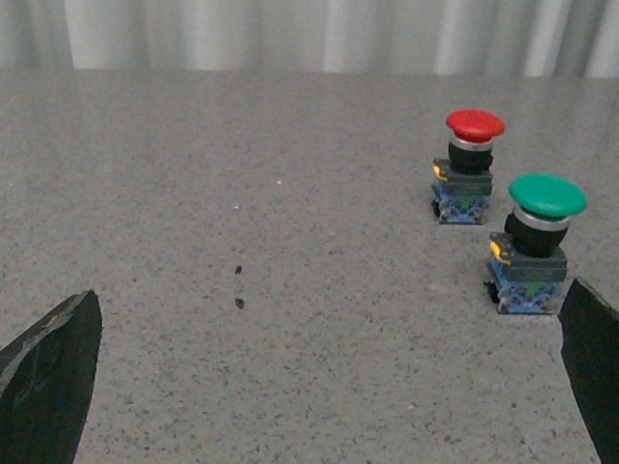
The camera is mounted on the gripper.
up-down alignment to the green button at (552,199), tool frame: 8.2 cm down
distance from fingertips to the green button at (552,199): 23.6 cm
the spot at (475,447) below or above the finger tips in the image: below
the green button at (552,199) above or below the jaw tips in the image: above
